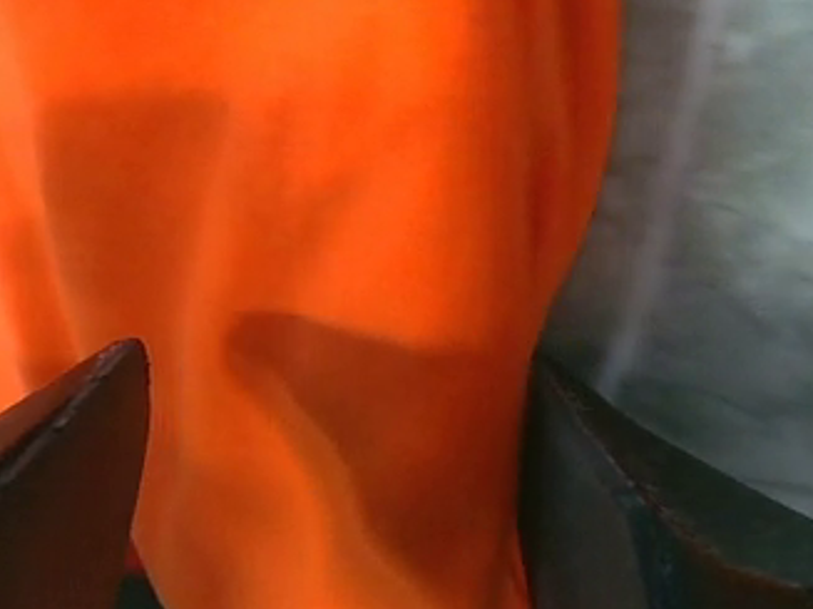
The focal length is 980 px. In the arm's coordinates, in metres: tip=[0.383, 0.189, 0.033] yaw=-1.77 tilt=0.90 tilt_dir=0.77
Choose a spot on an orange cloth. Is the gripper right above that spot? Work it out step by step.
Orange cloth: pixel (220, 63)
Spot straight below the gripper: (323, 367)
Gap right in the picture ~ -0.023 m
Gap up in the picture ~ 0.043 m
Picture right, in the arm's axes = (cos(yaw), sin(yaw)) = (cos(-1.77), sin(-1.77)) = (-0.198, -0.980)
Picture up, in the arm's axes = (-sin(yaw), cos(yaw)) = (0.980, -0.198)
Move = gap right * picture right + gap up * picture up = -0.023 * (-0.198, -0.980) + 0.043 * (0.980, -0.198) = (0.047, 0.014) m
Target = tip + move = (0.383, 0.189) + (0.047, 0.014) = (0.430, 0.203) m
Length of the move = sqrt(0.047**2 + 0.014**2) = 0.049 m
Lined up (within 0.02 m)? 0.049 >= 0.02, so no
